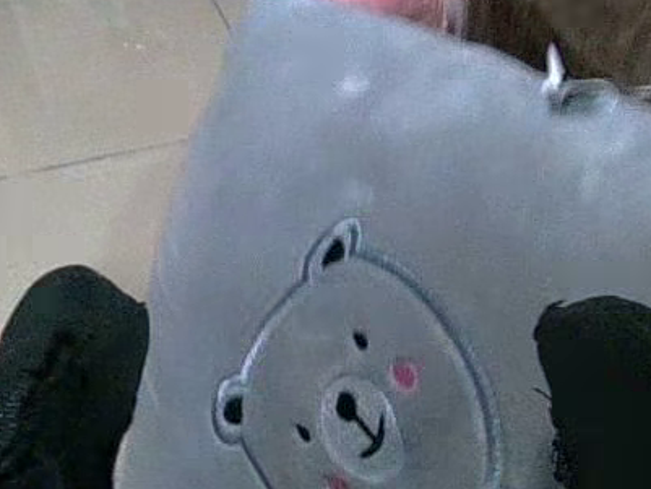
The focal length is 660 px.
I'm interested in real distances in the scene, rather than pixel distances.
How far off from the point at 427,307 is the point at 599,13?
0.480 ft

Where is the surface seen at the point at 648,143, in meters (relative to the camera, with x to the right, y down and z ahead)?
(0.066, -0.021, 0.140)

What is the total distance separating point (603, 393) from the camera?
8.7cm

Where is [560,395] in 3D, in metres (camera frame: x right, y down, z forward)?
(0.034, 0.022, 0.097)

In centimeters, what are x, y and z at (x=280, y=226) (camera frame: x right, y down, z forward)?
(-1.3, -0.5, 19.2)

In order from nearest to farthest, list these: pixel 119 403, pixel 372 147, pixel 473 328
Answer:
pixel 119 403, pixel 473 328, pixel 372 147

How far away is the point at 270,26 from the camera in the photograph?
0.256m

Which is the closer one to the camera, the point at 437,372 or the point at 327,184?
the point at 437,372

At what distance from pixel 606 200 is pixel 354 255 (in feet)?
0.193

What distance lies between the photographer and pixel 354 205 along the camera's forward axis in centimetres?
17.4

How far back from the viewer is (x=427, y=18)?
296 mm

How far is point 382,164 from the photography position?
17.4 centimetres

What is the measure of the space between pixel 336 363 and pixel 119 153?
745 millimetres

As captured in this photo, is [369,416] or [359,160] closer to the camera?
[369,416]

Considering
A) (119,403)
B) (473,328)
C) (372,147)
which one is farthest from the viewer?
(372,147)

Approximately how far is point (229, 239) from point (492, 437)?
0.350 feet

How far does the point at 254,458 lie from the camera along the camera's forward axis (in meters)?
0.178

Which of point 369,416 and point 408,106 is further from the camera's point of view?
point 408,106

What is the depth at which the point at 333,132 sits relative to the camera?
19.5cm

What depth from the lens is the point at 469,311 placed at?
5.45 inches

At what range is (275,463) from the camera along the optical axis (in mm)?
172

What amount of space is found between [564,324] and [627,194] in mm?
46

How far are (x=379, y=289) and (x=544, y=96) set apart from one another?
0.060 m
